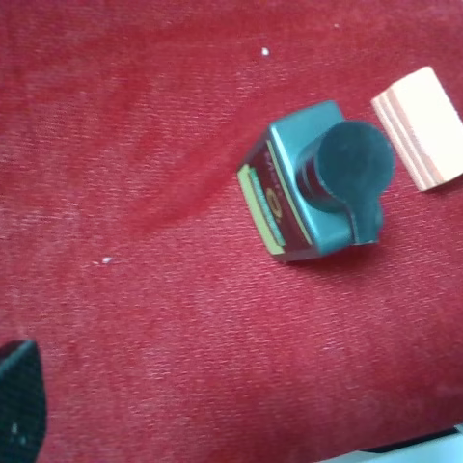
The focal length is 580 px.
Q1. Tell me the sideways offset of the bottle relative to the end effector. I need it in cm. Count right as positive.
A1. +1.9

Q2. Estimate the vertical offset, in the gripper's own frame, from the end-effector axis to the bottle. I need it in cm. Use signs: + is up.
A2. +1.0

